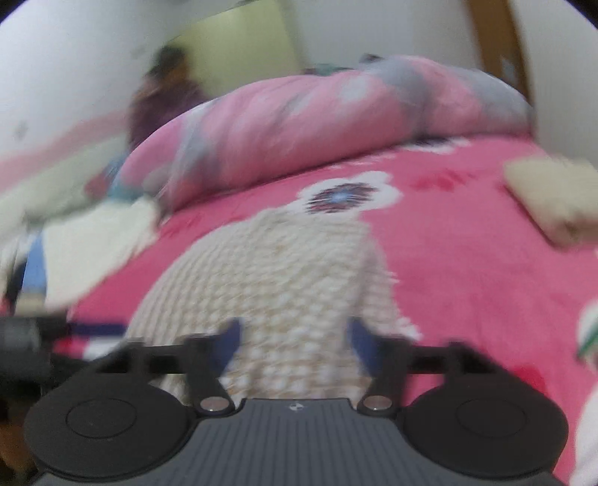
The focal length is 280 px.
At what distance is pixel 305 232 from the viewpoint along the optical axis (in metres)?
0.274

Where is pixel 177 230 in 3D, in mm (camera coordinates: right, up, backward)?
(-301, 63, -656)

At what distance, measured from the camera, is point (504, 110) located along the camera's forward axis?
590 mm

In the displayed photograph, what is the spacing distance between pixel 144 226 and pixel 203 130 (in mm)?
306

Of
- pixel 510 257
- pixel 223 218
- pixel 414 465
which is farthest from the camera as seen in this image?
pixel 223 218

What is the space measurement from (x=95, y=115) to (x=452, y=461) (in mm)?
1915

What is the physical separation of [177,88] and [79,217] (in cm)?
69.5

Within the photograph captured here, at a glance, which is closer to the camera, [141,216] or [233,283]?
[233,283]

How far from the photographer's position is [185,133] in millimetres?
694

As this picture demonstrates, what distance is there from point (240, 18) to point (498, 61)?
197.4cm

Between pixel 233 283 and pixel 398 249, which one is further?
pixel 398 249

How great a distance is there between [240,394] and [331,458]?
5.30 inches

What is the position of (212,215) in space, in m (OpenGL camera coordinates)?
(-0.206, 0.098, -0.659)

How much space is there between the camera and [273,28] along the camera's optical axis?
1611mm

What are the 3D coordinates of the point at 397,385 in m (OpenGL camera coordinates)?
(0.026, -0.034, -0.064)

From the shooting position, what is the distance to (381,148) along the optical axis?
70.2 centimetres

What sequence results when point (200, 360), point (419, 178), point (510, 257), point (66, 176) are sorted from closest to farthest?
point (200, 360)
point (510, 257)
point (419, 178)
point (66, 176)

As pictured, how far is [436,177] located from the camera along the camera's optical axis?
49.7 cm

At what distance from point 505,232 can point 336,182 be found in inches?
15.00

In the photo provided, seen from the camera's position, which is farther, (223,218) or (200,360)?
(223,218)

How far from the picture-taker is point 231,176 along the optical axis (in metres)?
0.721

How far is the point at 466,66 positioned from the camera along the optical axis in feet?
5.531

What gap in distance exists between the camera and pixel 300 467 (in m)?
0.036
